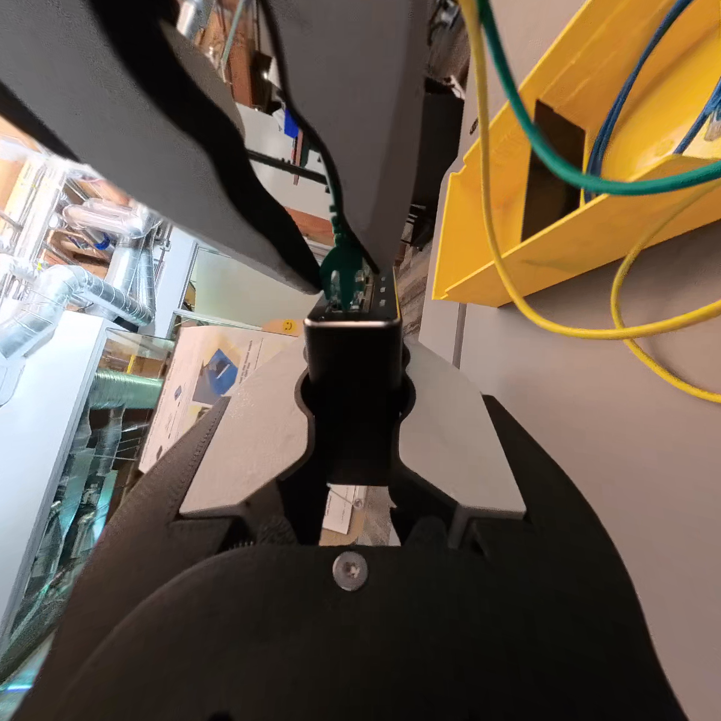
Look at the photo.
Q1. Which is farther out, the surface at 123,257 or the surface at 317,198?
A1. The surface at 317,198 is further.

Q2. Estimate the camera's range to the surface at 82,504. In centimetres, please.
A2. I'd estimate 340 centimetres.

Q3. Depth check: which is nearer the camera, the surface at 122,174 or the surface at 332,388?
A3. Going with the surface at 122,174.

Q4. what depth is the surface at 597,448 at
In centimetres, please.
A4. Depth: 28 centimetres.

